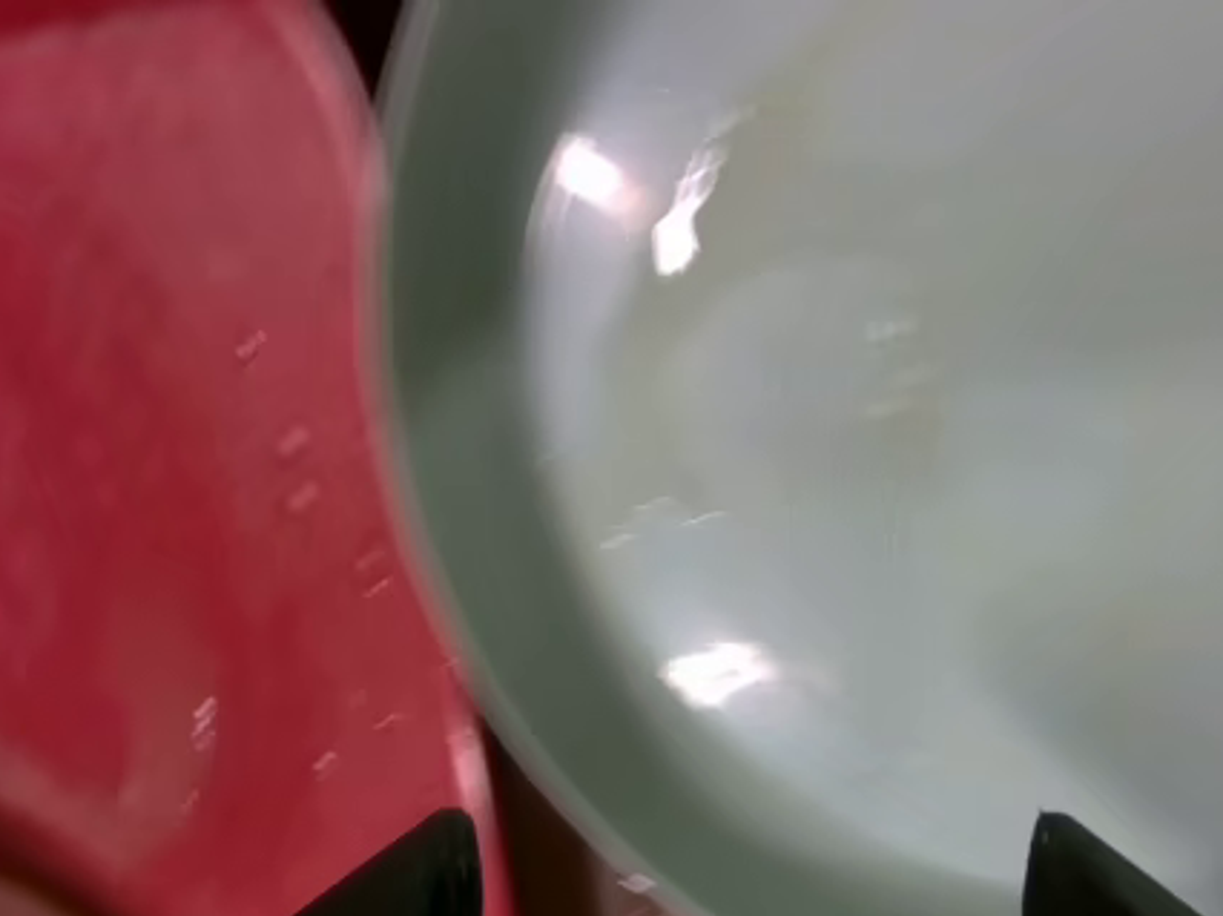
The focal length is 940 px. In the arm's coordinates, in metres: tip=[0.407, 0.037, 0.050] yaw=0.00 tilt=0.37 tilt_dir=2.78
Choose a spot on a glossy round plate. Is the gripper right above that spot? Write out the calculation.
Glossy round plate: at (1037, 363)
Spot straight below the gripper: (883, 629)
Offset right in the picture ≈ 0.020 m
Offset up in the picture ≈ 0.044 m
Picture right, in the arm's axes = (cos(yaw), sin(yaw)) = (cos(0.00), sin(0.00)) = (1.000, 0.000)
Picture up, in the arm's axes = (-sin(yaw), cos(yaw)) = (0.000, 1.000)
Move = offset right * picture right + offset up * picture up = 0.020 * (1.000, 0.000) + 0.044 * (0.000, 1.000) = (0.020, 0.044) m
Goal = tip + move = (0.407, 0.037) + (0.020, 0.044) = (0.427, 0.081) m
Distance to move = sqrt(0.020^2 + 0.044^2) = 0.048 m
Lined up (within 0.02 m)? 0.048 >= 0.02, so no
